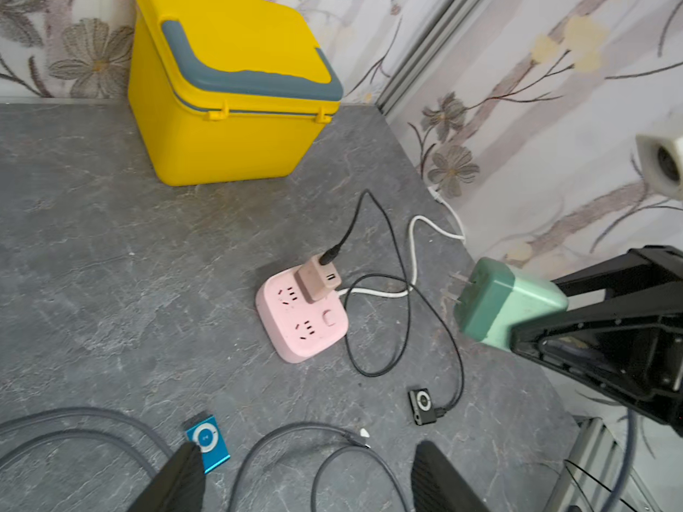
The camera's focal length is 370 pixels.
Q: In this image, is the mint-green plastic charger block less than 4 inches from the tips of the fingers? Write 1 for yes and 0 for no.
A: 0
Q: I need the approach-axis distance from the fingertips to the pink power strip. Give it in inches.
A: 11.1
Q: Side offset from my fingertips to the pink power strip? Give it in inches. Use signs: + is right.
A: +0.2
